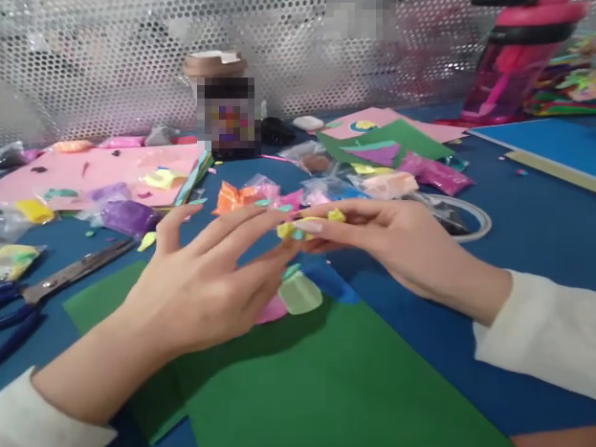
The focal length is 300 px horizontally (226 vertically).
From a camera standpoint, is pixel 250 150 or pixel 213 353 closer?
pixel 213 353

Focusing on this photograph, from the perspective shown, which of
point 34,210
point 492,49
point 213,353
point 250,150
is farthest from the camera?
point 492,49

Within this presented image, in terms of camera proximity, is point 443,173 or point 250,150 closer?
point 443,173

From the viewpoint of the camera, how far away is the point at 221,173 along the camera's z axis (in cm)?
42.1

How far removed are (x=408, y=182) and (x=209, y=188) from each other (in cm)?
23.6

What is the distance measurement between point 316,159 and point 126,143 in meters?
0.342

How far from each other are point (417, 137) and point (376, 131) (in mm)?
63

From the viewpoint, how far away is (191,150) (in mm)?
459

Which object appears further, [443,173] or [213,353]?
[443,173]

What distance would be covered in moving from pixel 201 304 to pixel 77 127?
58.5 centimetres

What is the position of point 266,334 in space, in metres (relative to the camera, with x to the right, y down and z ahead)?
(-0.024, 0.103, 0.230)

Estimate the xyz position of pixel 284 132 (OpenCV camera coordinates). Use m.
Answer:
(-0.023, -0.202, 0.499)

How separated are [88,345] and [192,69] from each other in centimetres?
42.3

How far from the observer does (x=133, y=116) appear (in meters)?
0.504

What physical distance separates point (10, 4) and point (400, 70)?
69.8 cm

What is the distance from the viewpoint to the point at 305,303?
0.256 metres

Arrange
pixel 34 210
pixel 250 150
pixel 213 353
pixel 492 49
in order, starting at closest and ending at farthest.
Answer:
pixel 213 353 < pixel 34 210 < pixel 250 150 < pixel 492 49

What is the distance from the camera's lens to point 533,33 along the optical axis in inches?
18.65

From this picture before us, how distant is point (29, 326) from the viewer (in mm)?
216

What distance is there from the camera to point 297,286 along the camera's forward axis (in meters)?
0.269

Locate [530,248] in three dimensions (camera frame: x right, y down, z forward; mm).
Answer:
(214, 27, 352)

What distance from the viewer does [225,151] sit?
44.3cm

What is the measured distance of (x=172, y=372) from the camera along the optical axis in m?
0.201
